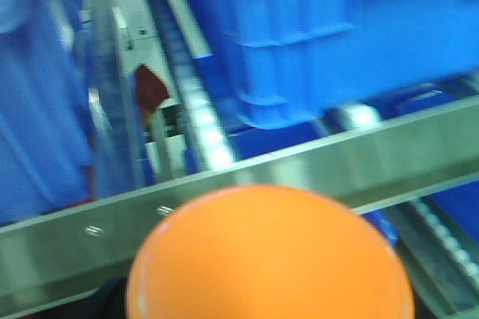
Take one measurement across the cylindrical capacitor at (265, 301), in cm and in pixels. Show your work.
True size ~ 4.8 cm
Edges: (126, 301), (414, 301)
Size in the image = 414 - 126 = 288 px
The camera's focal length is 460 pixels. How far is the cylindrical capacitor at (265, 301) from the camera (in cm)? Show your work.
Depth = focal length * true size / size in the image = 460 * 4.8 / 288 = 7.7 cm
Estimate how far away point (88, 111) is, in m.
0.417
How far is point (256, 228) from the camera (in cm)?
8.5
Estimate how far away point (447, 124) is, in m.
0.417
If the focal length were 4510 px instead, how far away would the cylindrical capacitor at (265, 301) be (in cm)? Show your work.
Depth = focal length * true size / size in the image = 4510 * 4.8 / 288 = 75.2 cm
